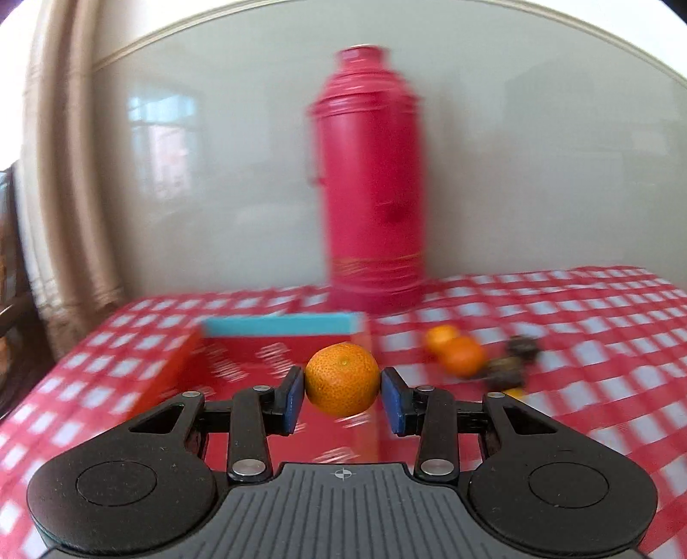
Estimate the camera-relative 3D coordinates of the tall red thermos flask. Units: millimetres. Axes: x right, y down, z forward.
(27, -201, 322)

